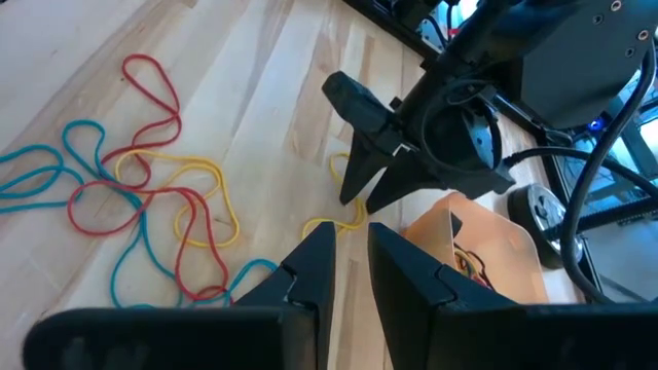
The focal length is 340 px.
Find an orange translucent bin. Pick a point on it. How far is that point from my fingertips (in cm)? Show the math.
Where the fingertips would meet: pixel (359, 240), depth ≈ 10.9 cm
Orange translucent bin: pixel (491, 236), depth ≈ 35.9 cm
Ahead = object depth − fingertip depth = 35.9 − 10.9 = 25.0 cm
Right of the fingertips ≈ 16.7 cm
Down from the fingertips ≈ 3.9 cm
Distance = √(ahead² + right² + down²) = √(25.0² + 16.7² + 3.9²) = 30.3 cm
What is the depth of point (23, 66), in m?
0.23
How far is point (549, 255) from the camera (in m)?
0.45
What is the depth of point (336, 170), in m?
0.34
